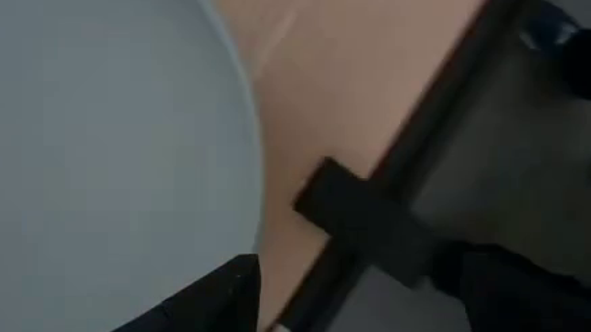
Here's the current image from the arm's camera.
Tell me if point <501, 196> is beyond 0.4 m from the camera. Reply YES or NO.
YES
